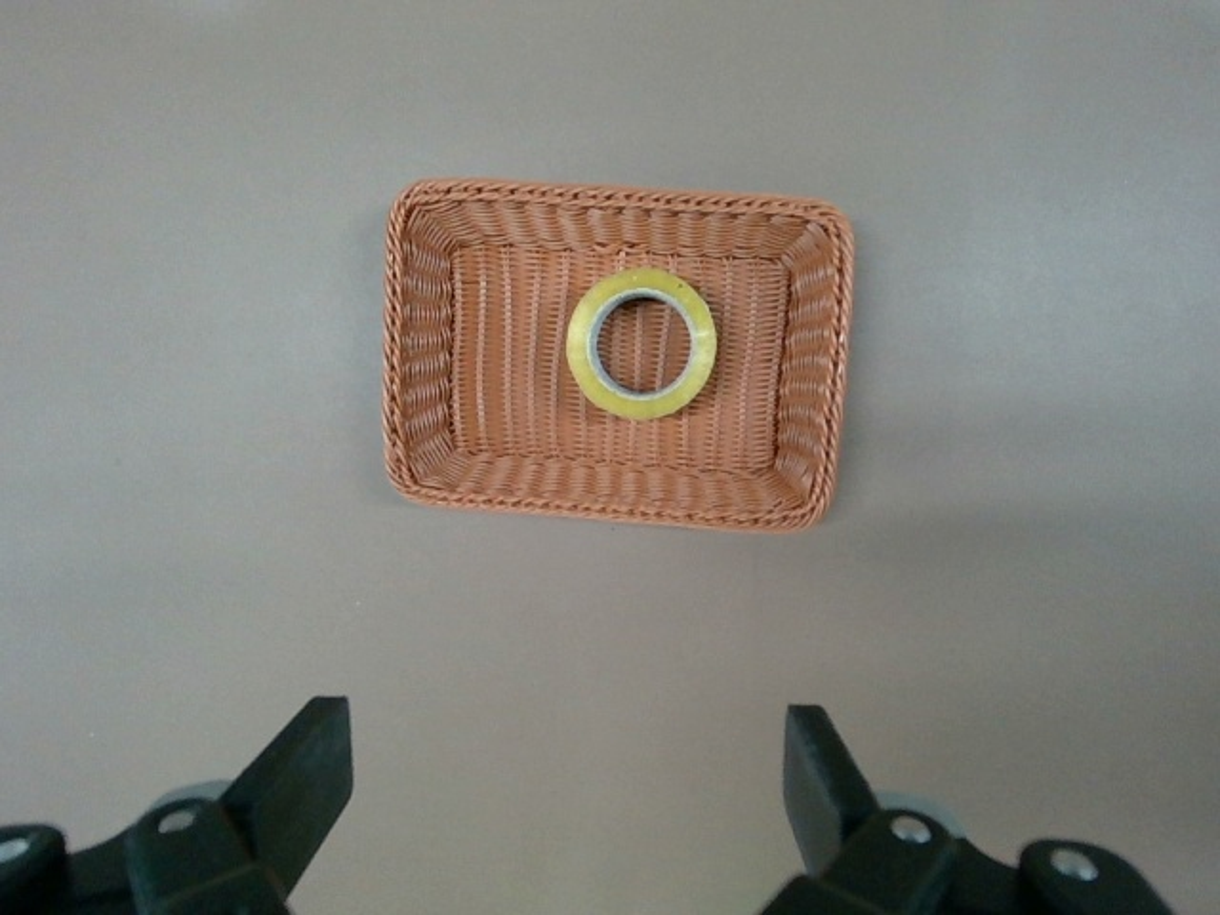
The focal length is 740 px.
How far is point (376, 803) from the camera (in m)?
0.678
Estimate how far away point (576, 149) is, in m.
0.593
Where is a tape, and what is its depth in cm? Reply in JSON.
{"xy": [643, 345], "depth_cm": 60.8}
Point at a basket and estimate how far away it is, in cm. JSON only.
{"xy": [424, 342], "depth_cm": 59.4}
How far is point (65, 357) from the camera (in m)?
0.641
